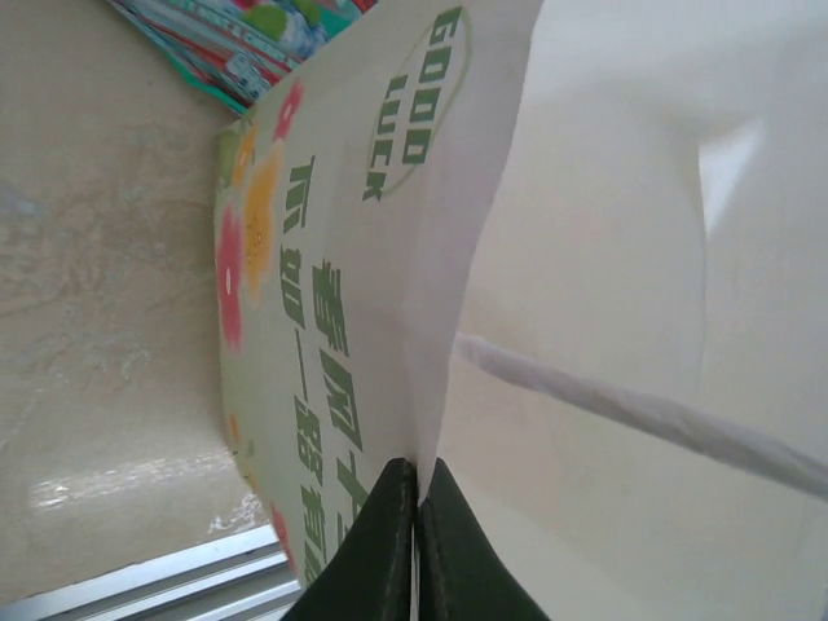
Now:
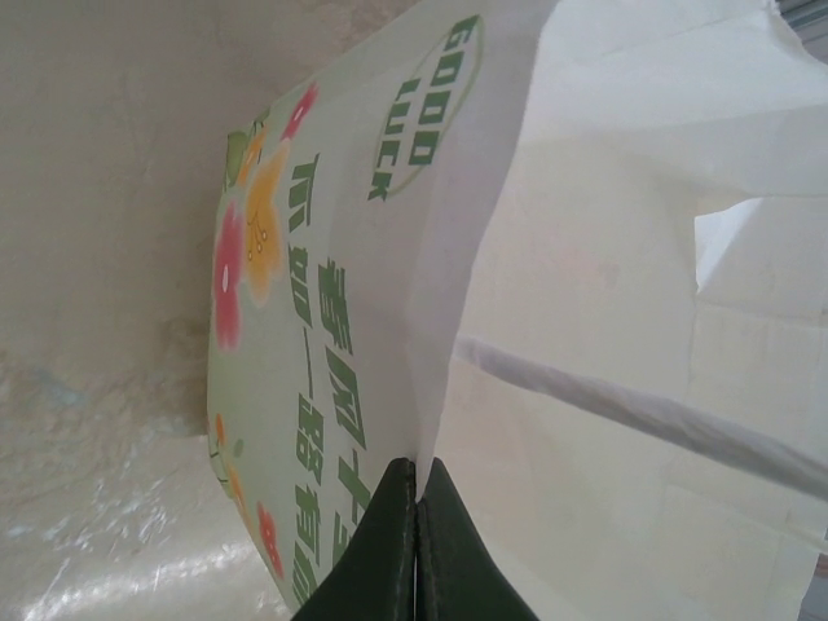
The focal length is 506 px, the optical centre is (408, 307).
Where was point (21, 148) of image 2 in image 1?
out of view
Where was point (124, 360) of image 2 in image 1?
[88, 169]
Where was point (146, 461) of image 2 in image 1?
[123, 290]
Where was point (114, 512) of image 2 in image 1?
[90, 344]
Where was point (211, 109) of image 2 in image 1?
out of view
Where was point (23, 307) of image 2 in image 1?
out of view
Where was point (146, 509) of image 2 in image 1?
[127, 343]
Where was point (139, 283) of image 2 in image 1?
[99, 76]
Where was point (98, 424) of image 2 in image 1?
[63, 242]
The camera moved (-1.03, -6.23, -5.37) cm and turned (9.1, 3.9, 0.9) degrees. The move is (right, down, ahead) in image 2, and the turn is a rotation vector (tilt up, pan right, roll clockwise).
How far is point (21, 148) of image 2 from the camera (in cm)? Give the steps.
Match in image 1: out of view, so can't triangulate
Depth by eye ~ 28.8 cm
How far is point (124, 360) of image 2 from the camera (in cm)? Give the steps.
Match in image 1: (88, 169)
Lens distortion: small
With the camera's turn undone = (88, 169) rotated by (-9.1, -3.9, -0.9) degrees = (47, 253)
Disparity in y = 253 - 360 = -107 px
Pixels from centre = 253 - 307 = -54 px
Depth = (focal length * move down - pixels from centre * move ahead) / disparity = (506 * (-6.23) - (-54) * (-5.37)) / (-107) = (-3152.38 - 289.98) / (-107) = -3442.36 / (-107) = 32.2 cm
